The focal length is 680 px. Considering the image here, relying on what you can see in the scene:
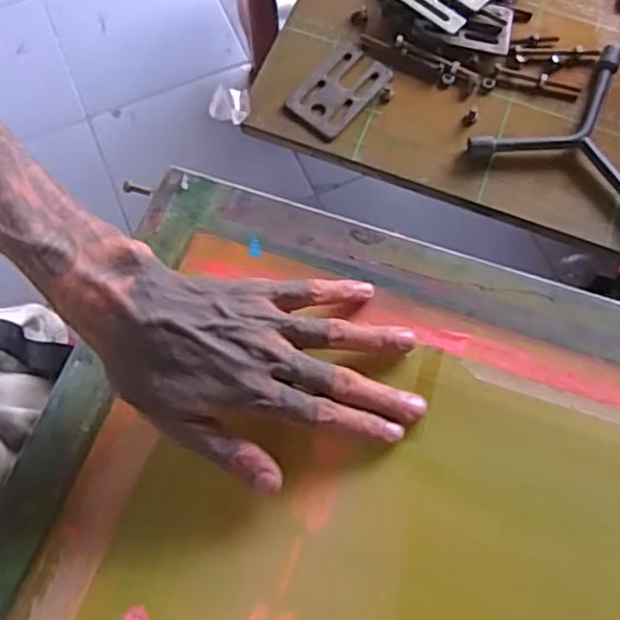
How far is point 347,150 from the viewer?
51.4 centimetres

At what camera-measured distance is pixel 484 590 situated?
391 millimetres

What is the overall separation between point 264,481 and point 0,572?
6.22 inches

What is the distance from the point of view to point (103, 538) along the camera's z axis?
422 mm

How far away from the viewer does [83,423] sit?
0.44 m

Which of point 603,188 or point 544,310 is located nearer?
point 544,310

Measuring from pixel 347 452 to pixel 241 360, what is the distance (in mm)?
92

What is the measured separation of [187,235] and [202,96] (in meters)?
1.16

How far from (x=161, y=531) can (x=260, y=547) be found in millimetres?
58

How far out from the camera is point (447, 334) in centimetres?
43.3

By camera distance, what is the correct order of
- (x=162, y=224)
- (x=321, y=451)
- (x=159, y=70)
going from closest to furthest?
1. (x=321, y=451)
2. (x=162, y=224)
3. (x=159, y=70)

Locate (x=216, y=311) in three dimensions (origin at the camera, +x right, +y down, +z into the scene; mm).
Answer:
(-51, 0, 394)

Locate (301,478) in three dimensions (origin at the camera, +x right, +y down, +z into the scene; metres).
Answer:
(-0.003, 0.099, 0.422)

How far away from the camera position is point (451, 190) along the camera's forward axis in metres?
0.50

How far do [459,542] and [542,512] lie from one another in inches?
2.01

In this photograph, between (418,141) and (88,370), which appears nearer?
(88,370)

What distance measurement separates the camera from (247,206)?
474mm

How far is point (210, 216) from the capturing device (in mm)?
477

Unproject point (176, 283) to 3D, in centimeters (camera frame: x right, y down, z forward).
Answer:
(-7.4, -1.7, 39.6)

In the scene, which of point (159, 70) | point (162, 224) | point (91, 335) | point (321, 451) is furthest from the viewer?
point (159, 70)

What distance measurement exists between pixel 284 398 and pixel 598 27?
1.340ft

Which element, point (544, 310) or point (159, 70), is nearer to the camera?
point (544, 310)

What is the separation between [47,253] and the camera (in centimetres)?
37.0
